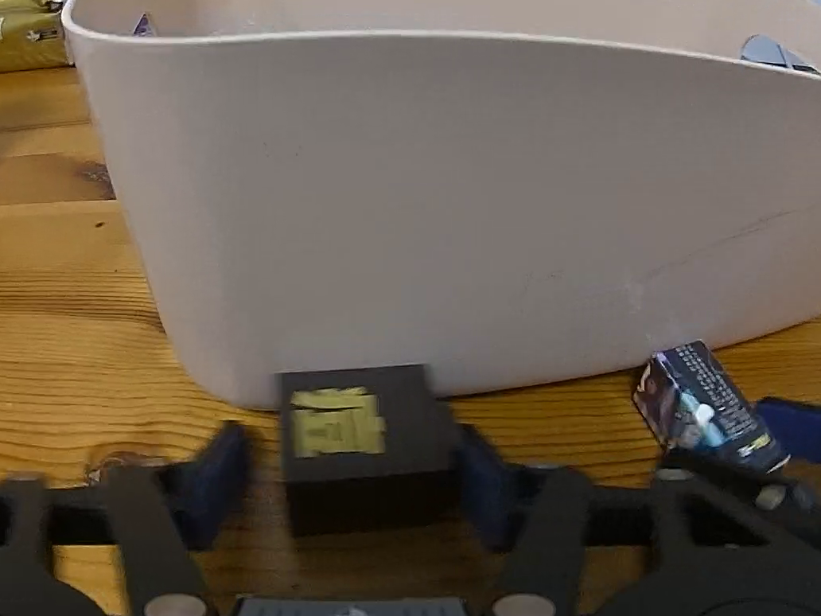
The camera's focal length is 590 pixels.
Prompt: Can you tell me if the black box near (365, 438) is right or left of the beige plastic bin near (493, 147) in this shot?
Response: left

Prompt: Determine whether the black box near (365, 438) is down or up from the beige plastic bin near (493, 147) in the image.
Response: down

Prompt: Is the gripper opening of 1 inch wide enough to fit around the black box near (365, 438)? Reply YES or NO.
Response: NO

